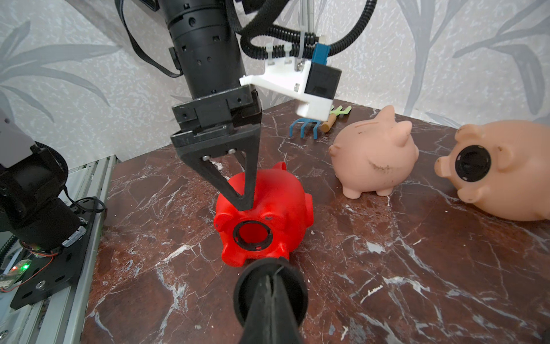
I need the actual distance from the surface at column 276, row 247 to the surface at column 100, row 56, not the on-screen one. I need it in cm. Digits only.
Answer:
61.6
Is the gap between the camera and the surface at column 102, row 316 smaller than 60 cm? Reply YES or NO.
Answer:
YES
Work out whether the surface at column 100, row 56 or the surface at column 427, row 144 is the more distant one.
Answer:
surface at column 100, row 56
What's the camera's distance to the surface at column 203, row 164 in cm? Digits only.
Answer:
16.0
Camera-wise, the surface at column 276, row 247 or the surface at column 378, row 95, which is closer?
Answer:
surface at column 276, row 247
